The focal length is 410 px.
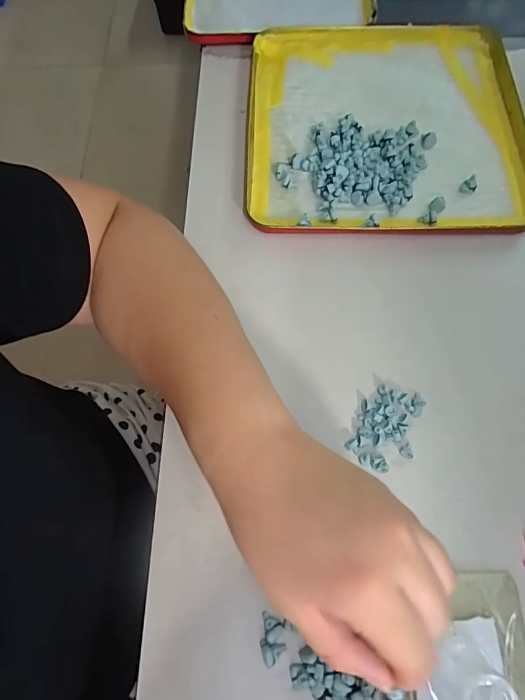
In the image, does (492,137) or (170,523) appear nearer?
(170,523)

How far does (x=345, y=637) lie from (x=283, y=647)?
0.079 meters

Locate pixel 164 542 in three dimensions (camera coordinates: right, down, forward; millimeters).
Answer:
(-63, 123, 263)

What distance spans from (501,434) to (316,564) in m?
0.190

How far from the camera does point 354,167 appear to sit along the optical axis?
35.6cm

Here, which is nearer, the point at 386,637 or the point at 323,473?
the point at 386,637

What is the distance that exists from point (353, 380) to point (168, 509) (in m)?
0.152

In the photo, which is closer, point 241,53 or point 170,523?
point 170,523

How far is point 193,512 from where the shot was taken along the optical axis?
26.9 cm

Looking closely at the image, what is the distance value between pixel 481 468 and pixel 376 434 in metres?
0.073

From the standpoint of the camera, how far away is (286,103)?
392 millimetres

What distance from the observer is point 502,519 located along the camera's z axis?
26.1 cm

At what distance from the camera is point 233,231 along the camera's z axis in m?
0.356

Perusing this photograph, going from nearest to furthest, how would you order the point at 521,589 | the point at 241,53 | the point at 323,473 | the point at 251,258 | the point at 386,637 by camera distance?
the point at 386,637 < the point at 323,473 < the point at 521,589 < the point at 251,258 < the point at 241,53

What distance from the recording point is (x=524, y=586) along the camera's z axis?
24.4cm

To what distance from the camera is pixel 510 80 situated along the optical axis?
1.322 ft

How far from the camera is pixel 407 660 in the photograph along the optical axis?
0.513 ft

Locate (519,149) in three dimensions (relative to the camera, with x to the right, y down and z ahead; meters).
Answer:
(0.229, -0.178, 0.370)

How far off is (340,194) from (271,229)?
0.223 ft

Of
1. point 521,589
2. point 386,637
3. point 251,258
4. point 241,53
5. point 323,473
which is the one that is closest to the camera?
point 386,637

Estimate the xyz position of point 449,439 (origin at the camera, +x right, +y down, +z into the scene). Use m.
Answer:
(0.127, 0.061, 0.280)

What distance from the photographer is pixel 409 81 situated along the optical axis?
0.403 meters

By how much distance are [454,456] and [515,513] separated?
0.159 feet
